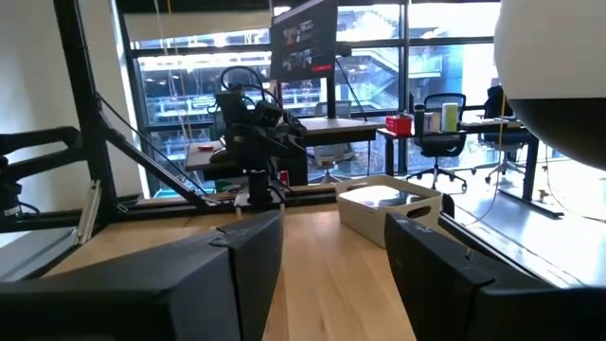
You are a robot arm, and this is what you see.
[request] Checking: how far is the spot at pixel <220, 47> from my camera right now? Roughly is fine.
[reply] 3.2 metres.
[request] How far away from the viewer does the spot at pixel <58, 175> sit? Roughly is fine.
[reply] 2.8 metres.
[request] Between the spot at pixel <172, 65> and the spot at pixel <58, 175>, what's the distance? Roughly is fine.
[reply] 1.5 metres.
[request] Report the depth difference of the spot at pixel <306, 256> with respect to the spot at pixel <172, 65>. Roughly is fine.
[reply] -2.7 metres.
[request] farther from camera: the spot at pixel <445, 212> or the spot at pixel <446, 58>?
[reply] The spot at pixel <446, 58>.
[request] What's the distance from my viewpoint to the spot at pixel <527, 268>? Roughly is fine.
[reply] 0.4 metres.
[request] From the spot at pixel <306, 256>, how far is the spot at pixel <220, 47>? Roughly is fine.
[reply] 3.2 metres.
